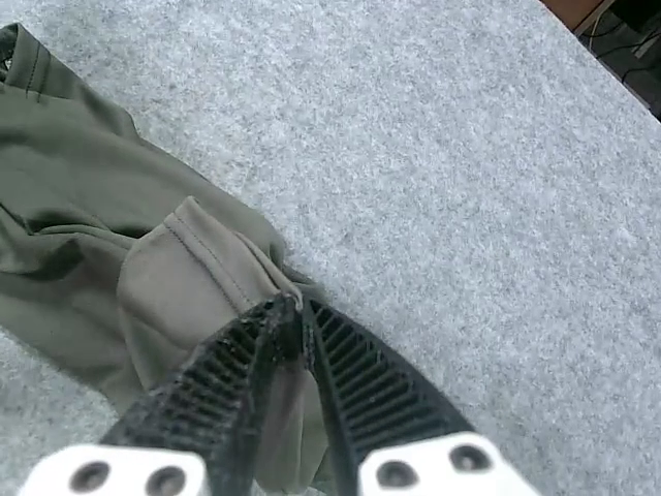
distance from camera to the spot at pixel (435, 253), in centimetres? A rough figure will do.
31 centimetres
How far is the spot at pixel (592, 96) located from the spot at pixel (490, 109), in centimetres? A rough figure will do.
9 centimetres
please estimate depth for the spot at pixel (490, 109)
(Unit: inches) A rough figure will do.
13 inches
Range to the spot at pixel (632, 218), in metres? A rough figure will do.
0.33 metres
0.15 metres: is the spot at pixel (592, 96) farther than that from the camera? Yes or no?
Yes
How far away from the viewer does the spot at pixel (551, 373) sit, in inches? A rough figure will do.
12 inches
